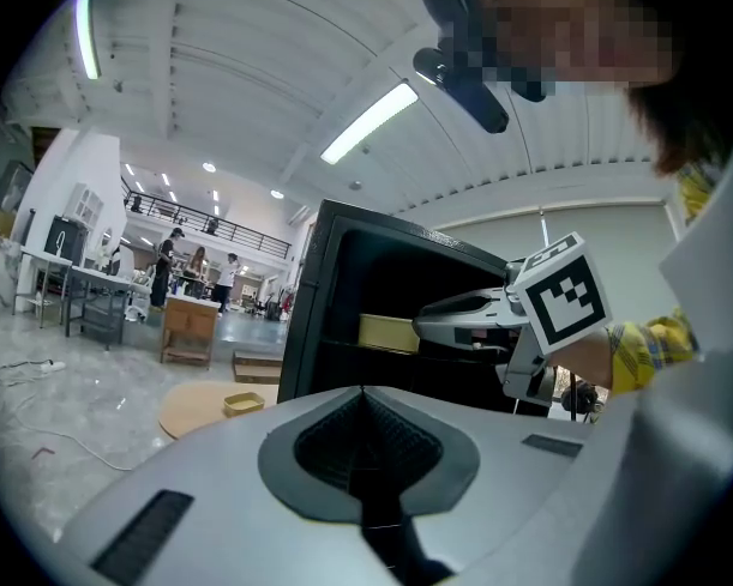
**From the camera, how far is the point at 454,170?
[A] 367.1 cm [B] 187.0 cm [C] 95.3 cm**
B

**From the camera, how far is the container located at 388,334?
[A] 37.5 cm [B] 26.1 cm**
B

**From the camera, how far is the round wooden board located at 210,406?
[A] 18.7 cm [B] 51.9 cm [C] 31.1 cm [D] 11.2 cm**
B

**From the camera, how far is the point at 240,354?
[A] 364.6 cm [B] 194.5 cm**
B

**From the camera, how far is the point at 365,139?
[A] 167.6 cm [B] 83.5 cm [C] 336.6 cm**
A

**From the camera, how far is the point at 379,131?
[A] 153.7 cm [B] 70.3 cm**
A

